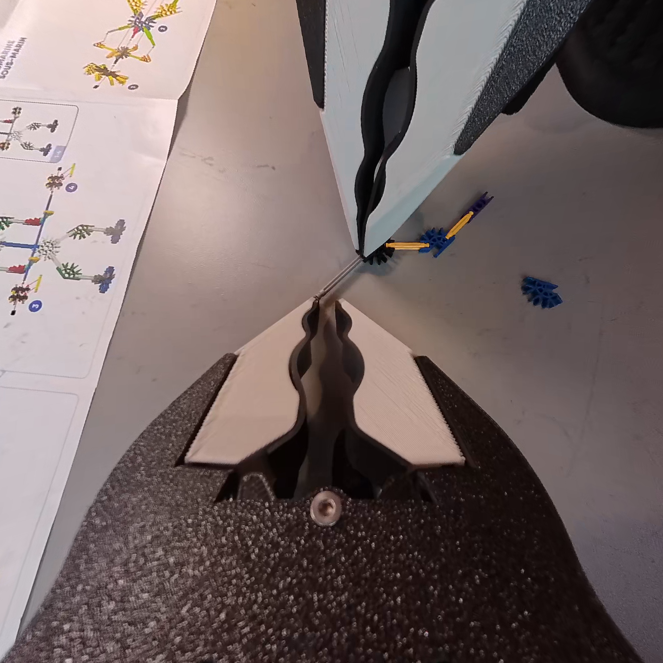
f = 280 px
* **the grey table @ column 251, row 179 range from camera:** 6.9 in
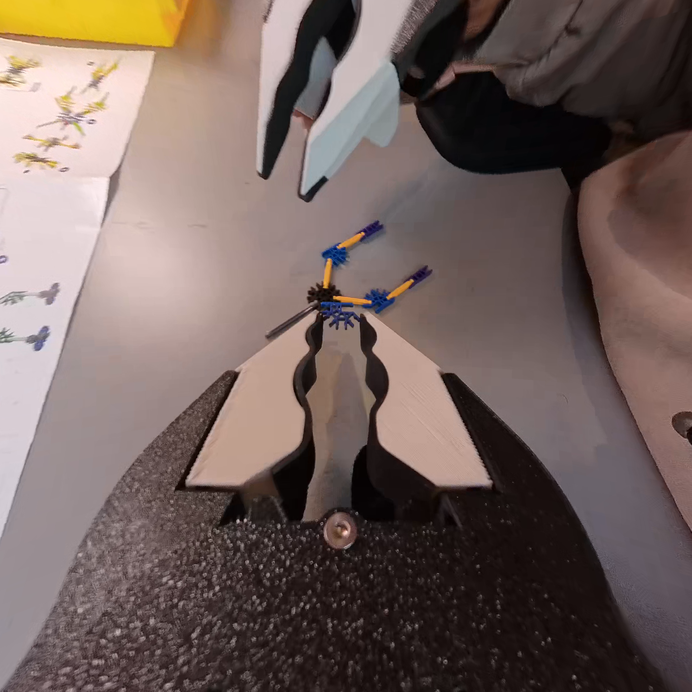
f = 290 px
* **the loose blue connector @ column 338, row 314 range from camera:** 6.0 in
